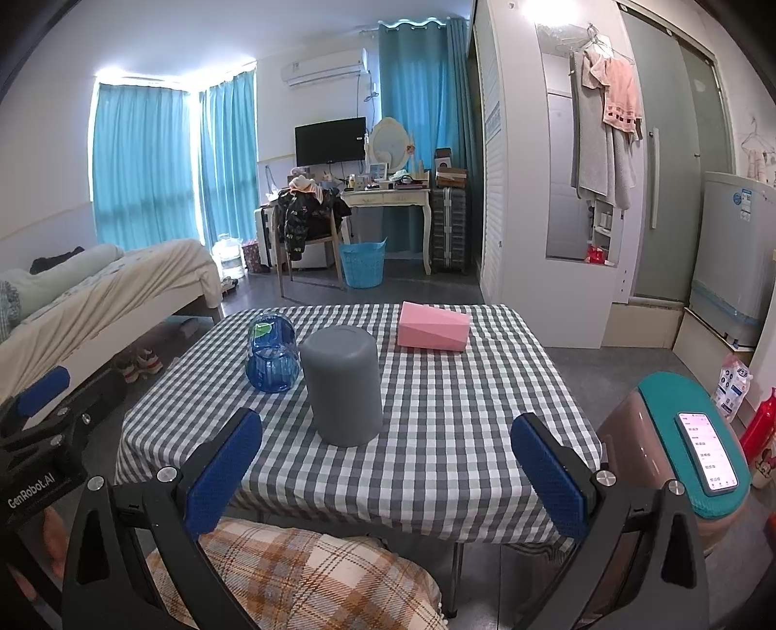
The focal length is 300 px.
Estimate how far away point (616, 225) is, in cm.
100.8
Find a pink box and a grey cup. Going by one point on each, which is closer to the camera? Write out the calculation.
Pink box: pixel (432, 331), depth ≈ 39.8 cm
Grey cup: pixel (345, 385), depth ≈ 24.1 cm
Comparison: 24.1 < 39.8
Closer: grey cup
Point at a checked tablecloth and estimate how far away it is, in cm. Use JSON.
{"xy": [451, 412], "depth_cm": 30.9}
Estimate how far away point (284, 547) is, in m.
0.19
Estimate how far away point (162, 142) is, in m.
2.17
